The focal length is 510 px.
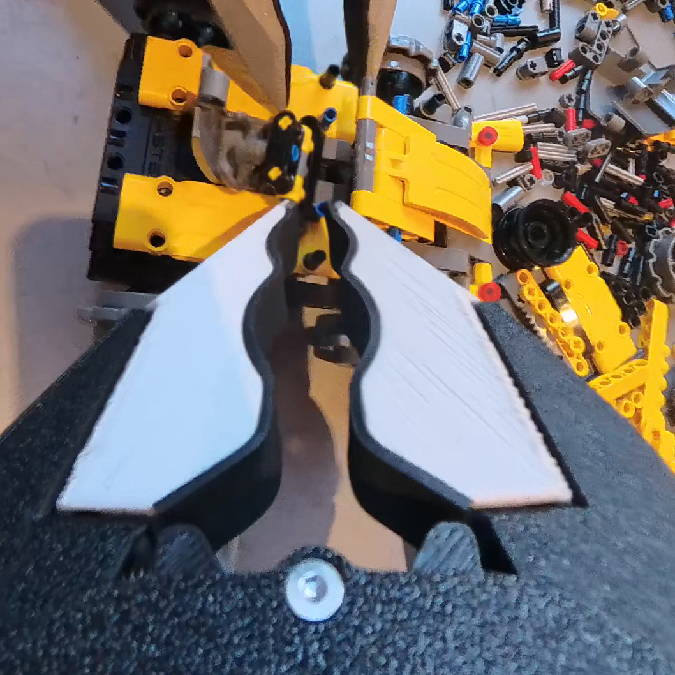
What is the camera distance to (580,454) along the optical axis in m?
0.074

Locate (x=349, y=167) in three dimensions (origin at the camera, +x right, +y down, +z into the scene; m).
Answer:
(0.004, -0.056, 0.159)

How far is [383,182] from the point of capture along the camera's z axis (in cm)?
15.6

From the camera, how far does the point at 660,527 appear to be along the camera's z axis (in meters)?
0.067

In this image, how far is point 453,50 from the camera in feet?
0.753

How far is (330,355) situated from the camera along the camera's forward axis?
18.7 centimetres

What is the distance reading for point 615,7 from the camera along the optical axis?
26.9 centimetres

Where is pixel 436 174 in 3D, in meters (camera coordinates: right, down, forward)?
(0.032, -0.056, 0.166)

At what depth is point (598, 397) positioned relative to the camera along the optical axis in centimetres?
8.2

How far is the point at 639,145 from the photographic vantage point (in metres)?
0.263

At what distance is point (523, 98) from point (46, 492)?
0.864ft

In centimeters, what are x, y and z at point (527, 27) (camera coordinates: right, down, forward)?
(9.7, -16.0, 24.3)

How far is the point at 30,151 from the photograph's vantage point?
0.172 metres
